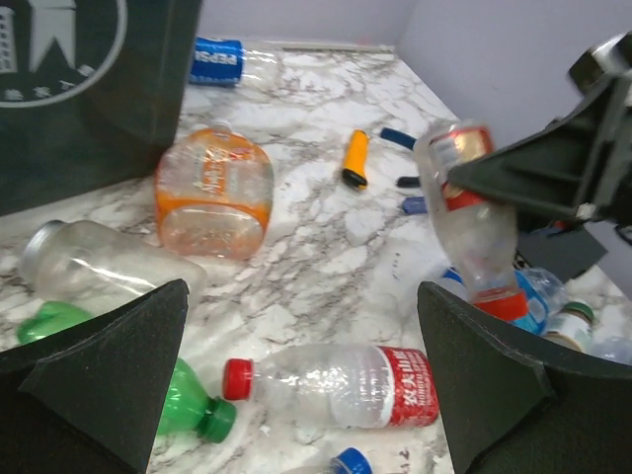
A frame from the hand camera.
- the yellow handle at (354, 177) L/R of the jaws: right
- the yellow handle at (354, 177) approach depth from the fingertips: 0.319 meters
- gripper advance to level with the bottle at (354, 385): 0.035 meters
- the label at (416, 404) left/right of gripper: right
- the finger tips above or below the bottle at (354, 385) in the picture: above
